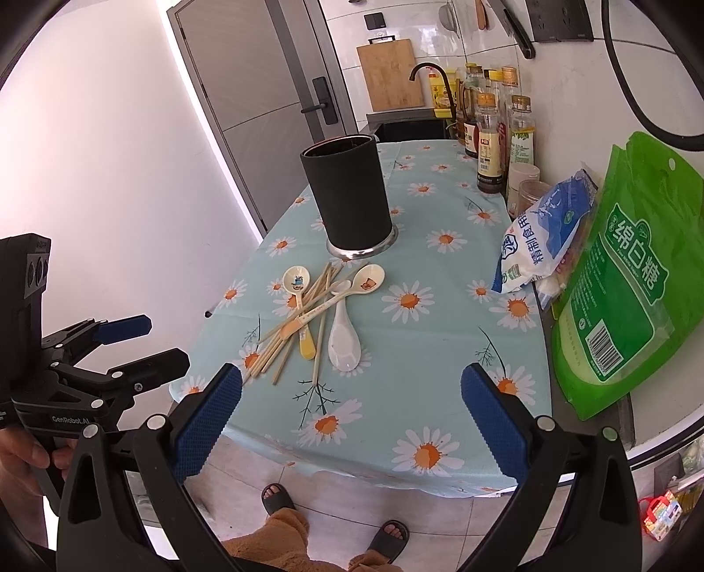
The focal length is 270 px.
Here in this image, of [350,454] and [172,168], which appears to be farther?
[172,168]

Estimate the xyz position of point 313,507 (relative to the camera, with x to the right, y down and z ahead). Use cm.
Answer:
(-14.5, 88.4, 84.7)

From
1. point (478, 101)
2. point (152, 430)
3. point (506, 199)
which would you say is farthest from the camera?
point (506, 199)

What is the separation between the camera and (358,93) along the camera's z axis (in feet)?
3.557

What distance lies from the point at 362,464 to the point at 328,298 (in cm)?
22.1

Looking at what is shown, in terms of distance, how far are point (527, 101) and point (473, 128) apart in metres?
0.290

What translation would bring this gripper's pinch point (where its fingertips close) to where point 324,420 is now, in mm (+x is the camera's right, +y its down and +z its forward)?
(-26, 91, 118)

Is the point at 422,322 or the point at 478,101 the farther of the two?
the point at 478,101

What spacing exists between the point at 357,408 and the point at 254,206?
1863 millimetres

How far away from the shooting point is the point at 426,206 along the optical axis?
472 mm

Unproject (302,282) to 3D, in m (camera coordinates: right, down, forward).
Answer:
(-0.070, -0.015, 0.399)

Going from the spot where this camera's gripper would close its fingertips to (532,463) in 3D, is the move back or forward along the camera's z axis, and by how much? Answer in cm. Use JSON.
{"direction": "back", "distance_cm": 8.0}

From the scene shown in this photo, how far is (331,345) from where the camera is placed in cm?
29.0

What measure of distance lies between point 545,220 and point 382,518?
1091 mm

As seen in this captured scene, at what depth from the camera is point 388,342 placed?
0.295m

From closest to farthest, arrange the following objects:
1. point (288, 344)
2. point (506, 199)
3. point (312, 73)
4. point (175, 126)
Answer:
1. point (288, 344)
2. point (506, 199)
3. point (312, 73)
4. point (175, 126)

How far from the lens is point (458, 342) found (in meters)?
0.271

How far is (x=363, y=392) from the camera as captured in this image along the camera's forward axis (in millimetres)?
260

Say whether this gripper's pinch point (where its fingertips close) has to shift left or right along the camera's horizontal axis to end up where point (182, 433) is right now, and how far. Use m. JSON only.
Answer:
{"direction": "left", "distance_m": 0.052}

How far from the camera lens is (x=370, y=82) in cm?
100.4

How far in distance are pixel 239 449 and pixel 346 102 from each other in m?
1.832

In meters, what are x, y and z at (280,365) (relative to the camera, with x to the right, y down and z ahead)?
(-0.080, 0.086, 0.302)

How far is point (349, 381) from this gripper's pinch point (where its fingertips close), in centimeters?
15.5

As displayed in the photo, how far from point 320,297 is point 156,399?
1524 millimetres

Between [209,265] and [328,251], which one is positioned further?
[209,265]

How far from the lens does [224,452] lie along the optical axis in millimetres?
1097

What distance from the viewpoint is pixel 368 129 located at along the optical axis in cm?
107.1
